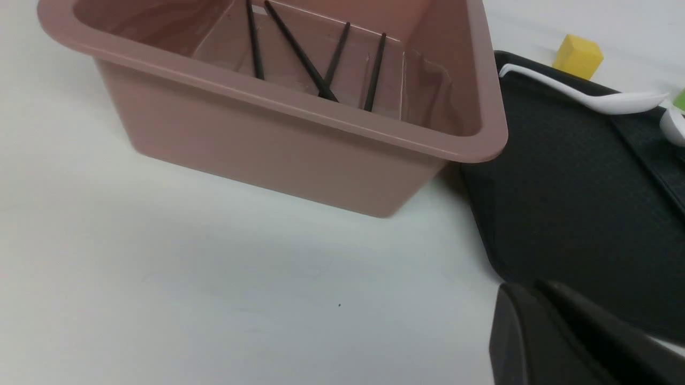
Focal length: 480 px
Taking the point at [274, 243] as the reference, the point at [656, 200] is farther away by 13 cm.
The camera is separated from the point at [463, 368] by 25 cm.
The point at [311, 195] has a depth from the camera of 29 cm.
A straight line from the point at [481, 129] to the point at [311, 195] would be 11 cm long.
The depth at the point at [573, 339] is 9 cm.
The point at [570, 38] is at a depth of 51 cm.
Measured from the camera, the point at [481, 129] is 24 cm away.
The real-world distance between the point at [463, 368] and the point at [570, 38] is approximately 41 cm.
